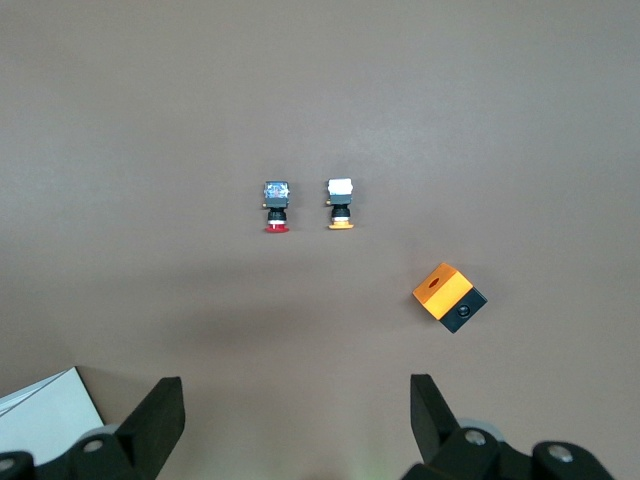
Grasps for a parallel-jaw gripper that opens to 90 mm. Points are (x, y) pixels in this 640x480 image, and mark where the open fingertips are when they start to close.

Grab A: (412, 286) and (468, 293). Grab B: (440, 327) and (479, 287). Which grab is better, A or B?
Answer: B

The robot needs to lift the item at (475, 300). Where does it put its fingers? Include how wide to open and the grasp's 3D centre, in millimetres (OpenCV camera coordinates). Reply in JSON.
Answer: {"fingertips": [[424, 313], [468, 276]], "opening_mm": 88, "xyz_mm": [190, 82, 590]}

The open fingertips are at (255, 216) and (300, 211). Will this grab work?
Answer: Yes

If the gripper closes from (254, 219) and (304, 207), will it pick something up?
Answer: Yes

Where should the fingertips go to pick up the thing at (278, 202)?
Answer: [[261, 207], [295, 207]]

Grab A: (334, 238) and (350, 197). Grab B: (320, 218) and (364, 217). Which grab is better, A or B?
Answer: B

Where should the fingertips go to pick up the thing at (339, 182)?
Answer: [[324, 204], [356, 203]]

